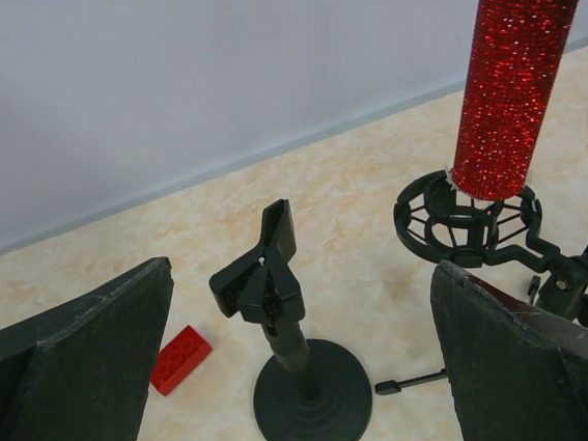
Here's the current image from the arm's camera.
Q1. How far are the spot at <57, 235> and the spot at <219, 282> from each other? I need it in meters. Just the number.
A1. 0.480

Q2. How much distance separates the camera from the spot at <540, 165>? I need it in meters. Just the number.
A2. 0.548

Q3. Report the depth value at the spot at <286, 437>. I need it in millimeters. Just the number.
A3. 391

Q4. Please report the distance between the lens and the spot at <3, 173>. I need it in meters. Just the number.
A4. 0.558

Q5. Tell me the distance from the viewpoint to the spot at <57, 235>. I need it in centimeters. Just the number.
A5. 62.8

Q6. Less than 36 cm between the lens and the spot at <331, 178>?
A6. Nope.

